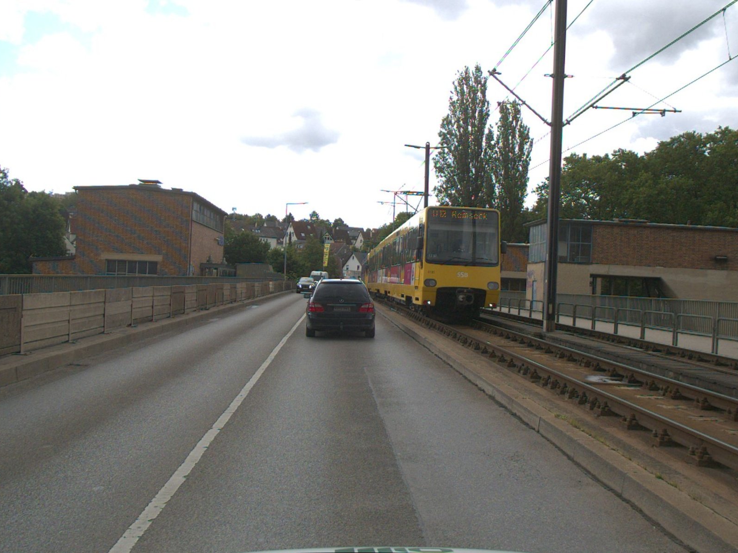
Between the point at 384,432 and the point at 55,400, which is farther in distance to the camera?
the point at 55,400

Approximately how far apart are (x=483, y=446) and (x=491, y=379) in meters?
3.51

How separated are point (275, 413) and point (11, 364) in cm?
454

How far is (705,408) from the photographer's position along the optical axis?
9.18 metres

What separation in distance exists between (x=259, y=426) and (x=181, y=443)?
3.44 ft

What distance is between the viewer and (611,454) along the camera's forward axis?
6.01 meters

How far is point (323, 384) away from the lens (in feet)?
36.3

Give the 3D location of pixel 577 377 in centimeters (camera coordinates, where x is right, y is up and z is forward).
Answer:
(329, -152, 1181)

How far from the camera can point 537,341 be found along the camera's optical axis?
17.5 metres

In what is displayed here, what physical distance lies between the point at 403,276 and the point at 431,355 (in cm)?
1373

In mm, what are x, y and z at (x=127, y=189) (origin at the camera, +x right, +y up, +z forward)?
(-23251, 7999, 71339)

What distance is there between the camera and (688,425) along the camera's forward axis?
8022 mm

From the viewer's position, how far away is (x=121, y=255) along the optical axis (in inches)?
2815

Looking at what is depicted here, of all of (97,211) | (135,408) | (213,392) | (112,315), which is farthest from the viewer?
(97,211)

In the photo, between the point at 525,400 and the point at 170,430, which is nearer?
the point at 170,430

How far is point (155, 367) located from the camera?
12.7m

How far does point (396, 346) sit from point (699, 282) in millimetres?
34308

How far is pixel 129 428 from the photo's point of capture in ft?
24.9

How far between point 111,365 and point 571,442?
870cm

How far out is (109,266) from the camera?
7182 cm

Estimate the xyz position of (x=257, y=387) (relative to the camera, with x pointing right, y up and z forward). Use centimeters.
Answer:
(-157, -150, 1046)

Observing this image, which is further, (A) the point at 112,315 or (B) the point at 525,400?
(A) the point at 112,315

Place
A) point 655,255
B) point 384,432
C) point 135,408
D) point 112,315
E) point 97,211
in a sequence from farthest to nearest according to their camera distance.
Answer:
point 97,211, point 655,255, point 112,315, point 135,408, point 384,432
